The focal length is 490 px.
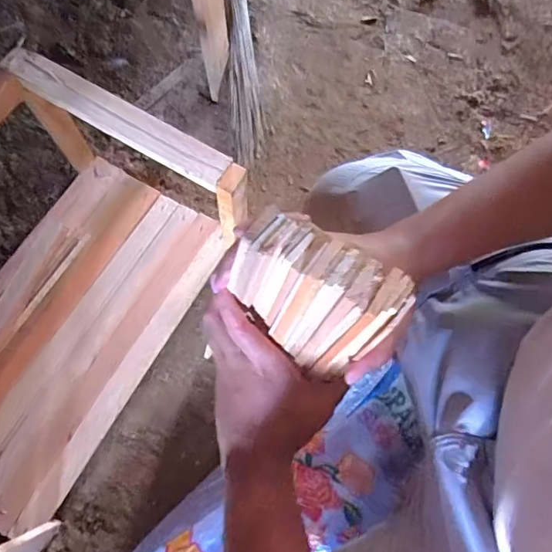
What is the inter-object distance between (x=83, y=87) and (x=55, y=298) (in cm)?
33.7

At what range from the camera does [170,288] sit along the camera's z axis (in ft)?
2.587

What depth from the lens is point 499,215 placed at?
429mm

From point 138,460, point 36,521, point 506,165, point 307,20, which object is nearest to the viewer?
point 506,165

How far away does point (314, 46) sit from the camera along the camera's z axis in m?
0.970

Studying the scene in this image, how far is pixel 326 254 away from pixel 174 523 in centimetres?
56.7

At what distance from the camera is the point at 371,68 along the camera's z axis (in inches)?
37.83

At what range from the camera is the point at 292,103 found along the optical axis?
925mm

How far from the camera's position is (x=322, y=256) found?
12.31 inches

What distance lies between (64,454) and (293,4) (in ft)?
3.073

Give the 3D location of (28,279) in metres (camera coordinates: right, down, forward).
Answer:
(-0.378, 0.003, 0.753)

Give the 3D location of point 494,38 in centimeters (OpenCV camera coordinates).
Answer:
(45.8, -49.7, 98.8)

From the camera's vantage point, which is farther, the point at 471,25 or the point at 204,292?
the point at 471,25

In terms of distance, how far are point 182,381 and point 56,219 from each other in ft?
1.050

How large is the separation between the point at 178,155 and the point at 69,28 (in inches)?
23.64

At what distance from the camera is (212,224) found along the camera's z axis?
0.813m

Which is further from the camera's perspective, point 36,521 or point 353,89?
point 353,89

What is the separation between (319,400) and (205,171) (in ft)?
0.929

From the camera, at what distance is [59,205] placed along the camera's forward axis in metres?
0.768

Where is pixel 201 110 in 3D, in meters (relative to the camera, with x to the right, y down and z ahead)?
(-0.142, -0.319, 0.920)

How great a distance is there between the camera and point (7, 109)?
0.840m

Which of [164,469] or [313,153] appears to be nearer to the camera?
[164,469]

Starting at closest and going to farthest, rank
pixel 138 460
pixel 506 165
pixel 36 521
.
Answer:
pixel 506 165 → pixel 36 521 → pixel 138 460
